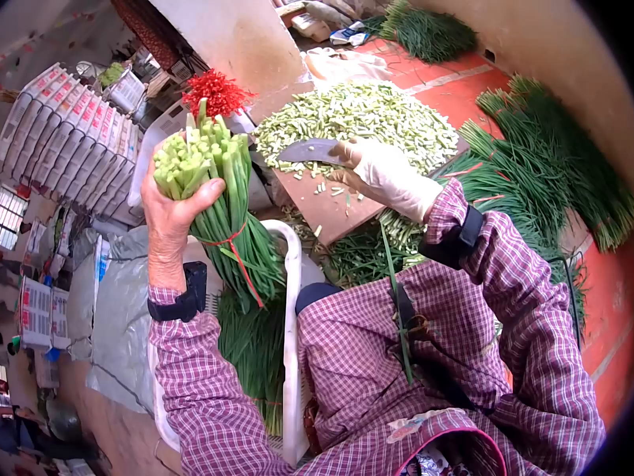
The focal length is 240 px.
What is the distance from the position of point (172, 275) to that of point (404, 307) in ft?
1.390

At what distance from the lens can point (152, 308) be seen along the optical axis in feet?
0.734

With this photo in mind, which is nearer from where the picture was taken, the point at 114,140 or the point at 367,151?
the point at 367,151

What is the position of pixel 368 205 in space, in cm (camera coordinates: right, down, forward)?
(10.2, -6.3, 46.6)

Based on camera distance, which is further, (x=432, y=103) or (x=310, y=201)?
(x=432, y=103)

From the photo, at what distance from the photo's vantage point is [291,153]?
55.1 centimetres

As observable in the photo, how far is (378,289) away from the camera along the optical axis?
475mm

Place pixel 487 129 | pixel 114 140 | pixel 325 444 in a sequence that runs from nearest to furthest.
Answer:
pixel 325 444 < pixel 487 129 < pixel 114 140

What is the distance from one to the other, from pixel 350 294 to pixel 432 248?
0.648 ft

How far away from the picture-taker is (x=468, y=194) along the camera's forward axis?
1.933ft

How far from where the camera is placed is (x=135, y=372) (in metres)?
0.529

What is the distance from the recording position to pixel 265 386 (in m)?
0.692

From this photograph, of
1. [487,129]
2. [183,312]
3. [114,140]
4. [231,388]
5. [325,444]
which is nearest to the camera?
[183,312]

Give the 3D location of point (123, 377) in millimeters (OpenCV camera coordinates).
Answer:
(-647, 485, 527)

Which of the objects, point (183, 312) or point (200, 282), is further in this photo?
point (200, 282)

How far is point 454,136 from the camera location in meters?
0.466

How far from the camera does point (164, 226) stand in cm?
21.1

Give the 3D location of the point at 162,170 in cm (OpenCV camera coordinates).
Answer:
(-14.3, -6.4, 18.7)

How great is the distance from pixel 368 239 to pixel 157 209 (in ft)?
2.090

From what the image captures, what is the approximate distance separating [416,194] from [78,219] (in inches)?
79.61

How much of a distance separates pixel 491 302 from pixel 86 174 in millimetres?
1642

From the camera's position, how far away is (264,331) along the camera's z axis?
2.500 ft

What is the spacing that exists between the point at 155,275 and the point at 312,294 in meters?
0.302
